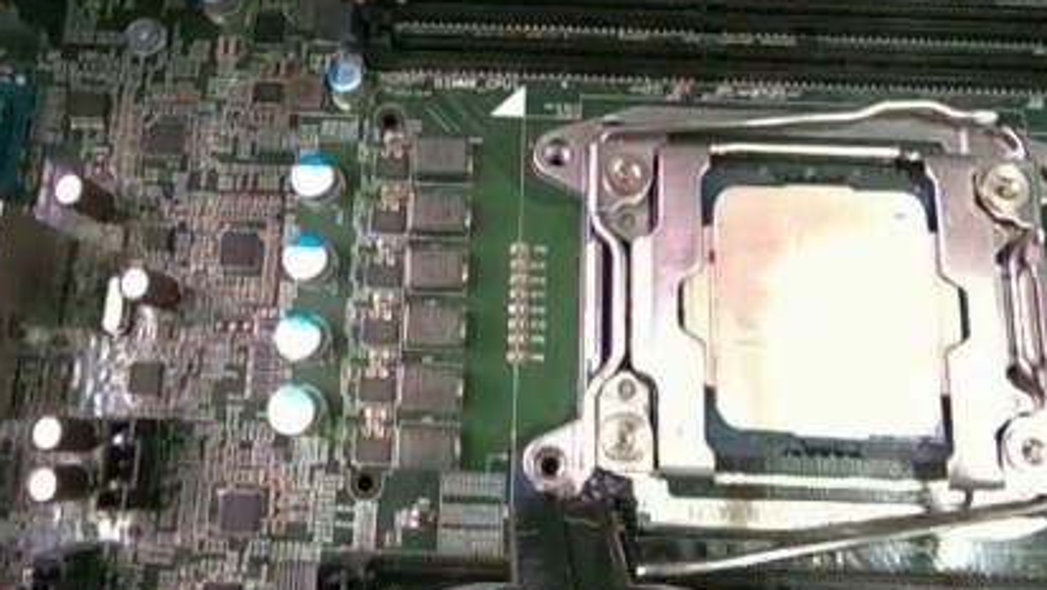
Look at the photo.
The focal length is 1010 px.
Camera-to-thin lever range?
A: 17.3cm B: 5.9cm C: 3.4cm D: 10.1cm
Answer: A: 17.3cm
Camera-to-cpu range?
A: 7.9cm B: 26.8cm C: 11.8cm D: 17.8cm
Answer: D: 17.8cm
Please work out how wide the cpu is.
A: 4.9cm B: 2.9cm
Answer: A: 4.9cm
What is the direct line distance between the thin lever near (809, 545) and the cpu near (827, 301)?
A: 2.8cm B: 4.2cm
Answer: B: 4.2cm
